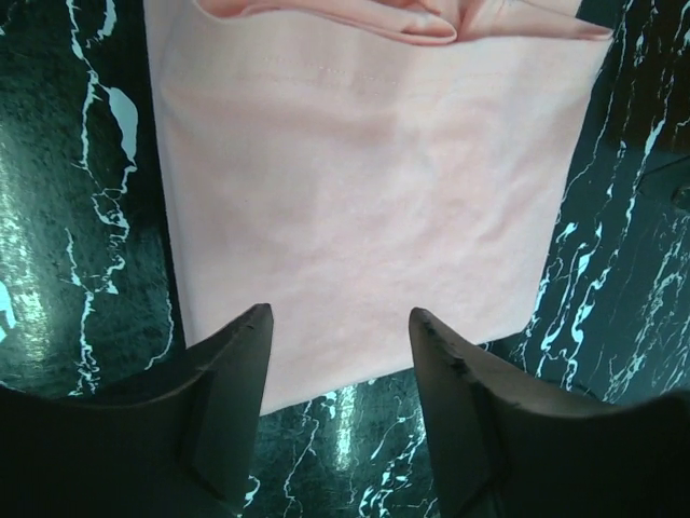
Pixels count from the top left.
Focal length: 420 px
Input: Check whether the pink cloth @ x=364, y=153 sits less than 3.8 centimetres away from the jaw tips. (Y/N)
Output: N
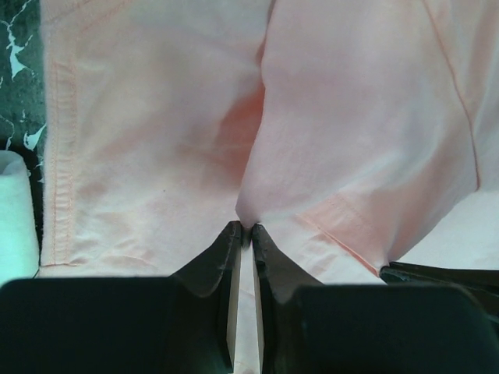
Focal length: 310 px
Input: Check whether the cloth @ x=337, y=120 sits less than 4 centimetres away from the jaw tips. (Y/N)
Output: N
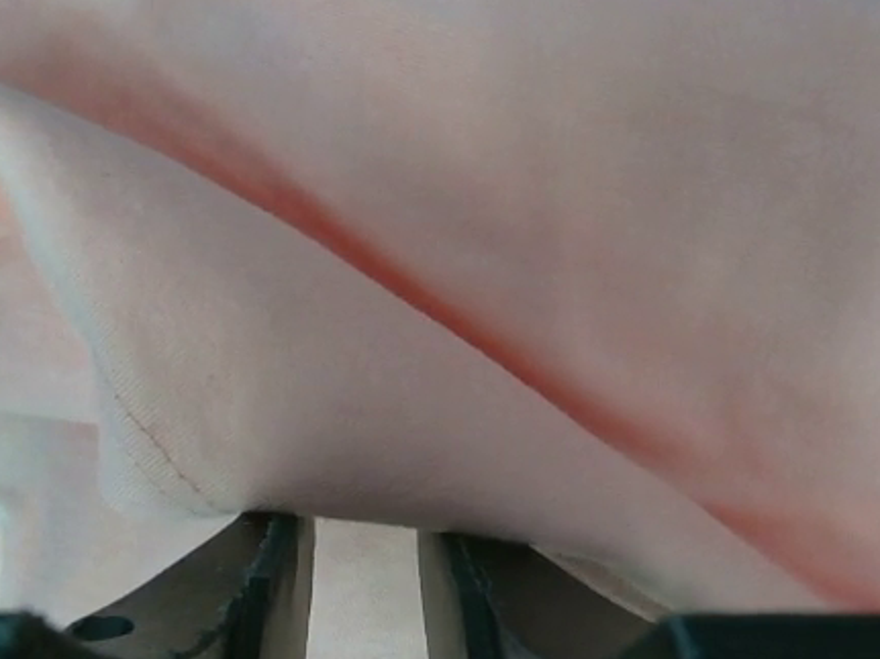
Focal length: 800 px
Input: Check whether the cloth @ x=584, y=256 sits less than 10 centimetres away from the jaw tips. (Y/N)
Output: Y
